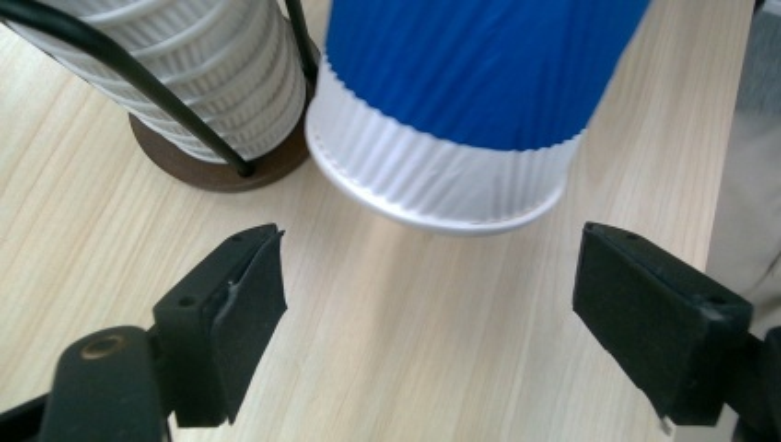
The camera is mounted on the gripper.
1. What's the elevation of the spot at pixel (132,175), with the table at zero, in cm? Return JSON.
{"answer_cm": 0.0}
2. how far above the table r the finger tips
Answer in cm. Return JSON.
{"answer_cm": 9.8}
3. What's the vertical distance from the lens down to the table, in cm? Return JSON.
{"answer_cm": 21.1}
